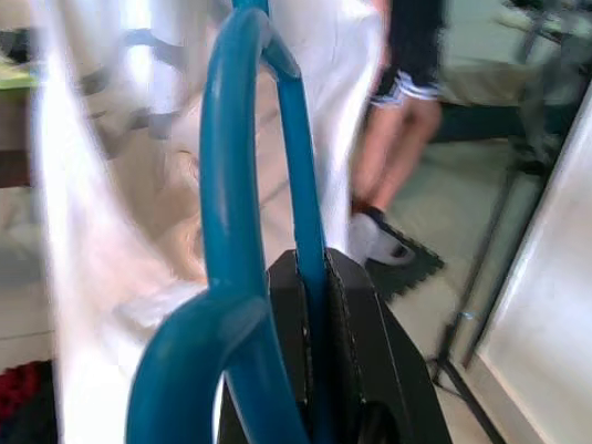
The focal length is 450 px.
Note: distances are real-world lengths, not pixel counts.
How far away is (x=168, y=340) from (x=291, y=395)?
21mm

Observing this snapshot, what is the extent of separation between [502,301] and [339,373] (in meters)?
1.079

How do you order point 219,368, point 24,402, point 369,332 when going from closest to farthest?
point 219,368
point 369,332
point 24,402

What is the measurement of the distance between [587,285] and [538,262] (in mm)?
98

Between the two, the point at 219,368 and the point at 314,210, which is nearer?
the point at 219,368

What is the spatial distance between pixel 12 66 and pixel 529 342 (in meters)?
1.213

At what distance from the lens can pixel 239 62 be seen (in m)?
0.066

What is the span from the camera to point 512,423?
105.6 centimetres

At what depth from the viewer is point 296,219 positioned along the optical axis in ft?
0.317

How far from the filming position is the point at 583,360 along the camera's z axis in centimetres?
87.3

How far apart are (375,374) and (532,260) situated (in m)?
0.991

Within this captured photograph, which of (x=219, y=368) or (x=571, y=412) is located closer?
(x=219, y=368)

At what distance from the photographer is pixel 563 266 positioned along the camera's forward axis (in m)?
0.878

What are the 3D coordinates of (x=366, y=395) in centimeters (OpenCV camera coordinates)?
(1.0, 2.5, 6.6)

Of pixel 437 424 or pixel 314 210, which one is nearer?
pixel 437 424

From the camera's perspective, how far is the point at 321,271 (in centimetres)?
9.2

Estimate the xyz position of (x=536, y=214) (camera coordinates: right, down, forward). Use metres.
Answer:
(0.475, -0.017, 0.905)

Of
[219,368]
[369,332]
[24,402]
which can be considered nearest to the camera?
[219,368]

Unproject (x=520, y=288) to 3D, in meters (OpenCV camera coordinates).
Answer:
(0.479, 0.140, 0.981)

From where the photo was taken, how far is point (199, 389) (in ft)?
0.162

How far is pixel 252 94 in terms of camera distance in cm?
6.5

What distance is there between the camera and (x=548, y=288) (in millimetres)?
917
